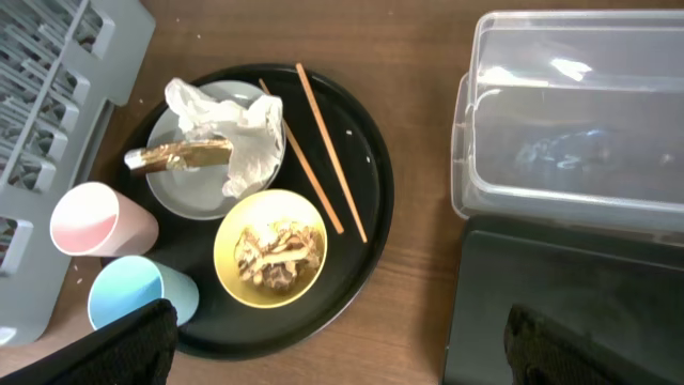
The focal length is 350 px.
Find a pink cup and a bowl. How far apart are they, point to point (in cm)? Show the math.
Pink cup: at (120, 235), depth ≈ 35.7 cm
Bowl: at (271, 206), depth ≈ 38.3 cm
Difference across the image ≈ 15.6 cm
Depth difference = 38.3 − 35.7 = 2.6 cm
Total distance = √(difference across the image² + depth difference²) = √(15.6² + 2.6²) = 15.8 cm
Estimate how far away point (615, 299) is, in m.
0.331
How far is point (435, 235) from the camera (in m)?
0.380
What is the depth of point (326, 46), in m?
0.483
